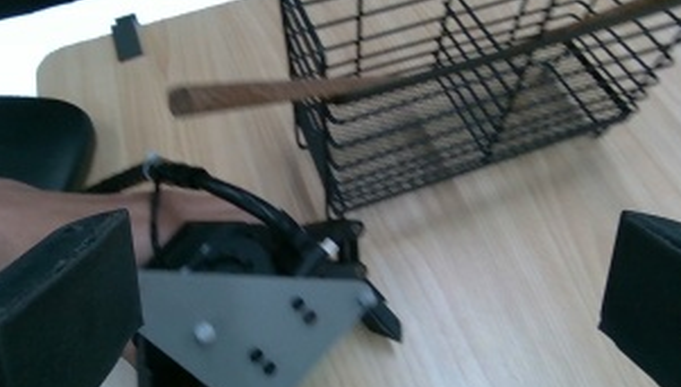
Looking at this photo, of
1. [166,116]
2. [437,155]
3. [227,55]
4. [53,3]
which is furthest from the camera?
[53,3]

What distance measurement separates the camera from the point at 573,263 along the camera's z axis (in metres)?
0.297

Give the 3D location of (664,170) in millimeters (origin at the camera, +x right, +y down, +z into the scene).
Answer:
(213, -15, 329)

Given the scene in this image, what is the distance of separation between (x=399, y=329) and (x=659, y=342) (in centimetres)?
18.6

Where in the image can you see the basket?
(480, 75)

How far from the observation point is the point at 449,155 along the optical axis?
33.7cm

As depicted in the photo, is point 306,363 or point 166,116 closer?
point 306,363

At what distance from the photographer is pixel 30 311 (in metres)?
0.058

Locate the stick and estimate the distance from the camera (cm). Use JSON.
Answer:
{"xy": [338, 87], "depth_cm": 19.7}

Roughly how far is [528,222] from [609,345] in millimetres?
82

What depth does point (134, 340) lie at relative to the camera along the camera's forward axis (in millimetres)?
184

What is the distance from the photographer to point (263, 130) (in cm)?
35.3

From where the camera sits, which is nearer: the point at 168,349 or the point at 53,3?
the point at 168,349

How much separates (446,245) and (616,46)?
21.0 centimetres

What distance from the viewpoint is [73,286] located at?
0.221 feet

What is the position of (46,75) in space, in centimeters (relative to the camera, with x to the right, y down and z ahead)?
(-23.7, -9.5, 38.7)

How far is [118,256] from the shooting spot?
8.0 cm

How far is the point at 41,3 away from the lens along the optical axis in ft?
3.506

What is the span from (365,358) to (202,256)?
0.145 meters
